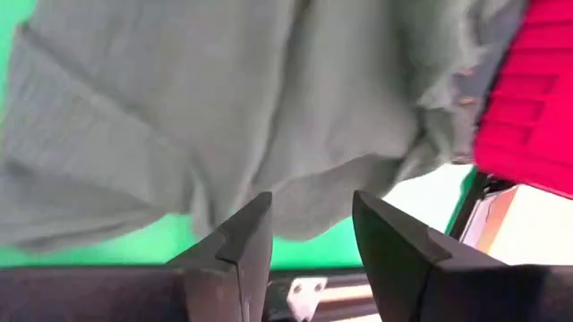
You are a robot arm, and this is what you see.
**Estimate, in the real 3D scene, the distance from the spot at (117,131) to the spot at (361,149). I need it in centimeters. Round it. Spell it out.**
Twenty centimetres

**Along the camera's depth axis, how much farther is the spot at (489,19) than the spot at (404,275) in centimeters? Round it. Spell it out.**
Twenty-three centimetres

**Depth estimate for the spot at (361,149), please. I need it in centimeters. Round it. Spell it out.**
Twenty-six centimetres

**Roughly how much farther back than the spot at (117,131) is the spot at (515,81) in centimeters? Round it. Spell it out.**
Seventeen centimetres

